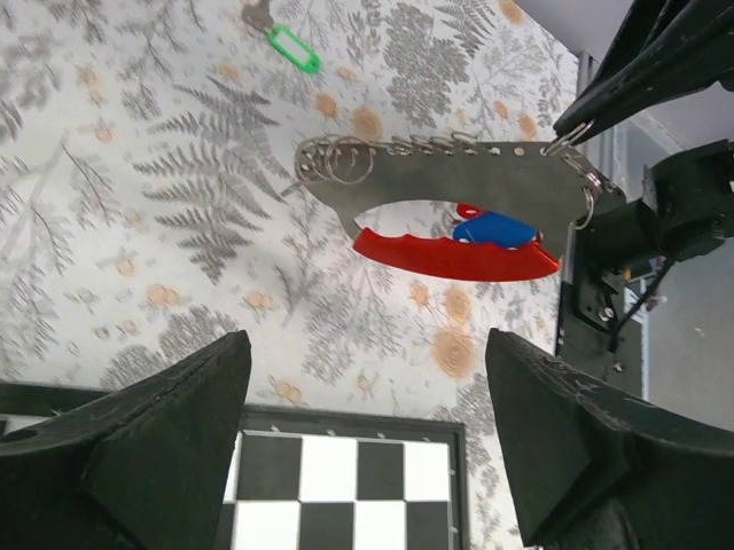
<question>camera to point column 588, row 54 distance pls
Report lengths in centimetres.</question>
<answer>Depth: 68.3 centimetres.</answer>
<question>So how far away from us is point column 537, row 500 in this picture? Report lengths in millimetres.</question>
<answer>Around 101 millimetres.</answer>
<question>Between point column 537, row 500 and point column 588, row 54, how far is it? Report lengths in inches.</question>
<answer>Best guess: 29.0 inches.</answer>
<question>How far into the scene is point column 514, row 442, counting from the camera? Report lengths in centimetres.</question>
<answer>Point column 514, row 442 sits about 11.7 centimetres away.</answer>
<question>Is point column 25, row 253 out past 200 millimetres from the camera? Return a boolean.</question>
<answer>true</answer>
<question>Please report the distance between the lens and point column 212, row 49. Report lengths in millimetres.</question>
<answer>The camera is 373 millimetres from point column 212, row 49.</answer>
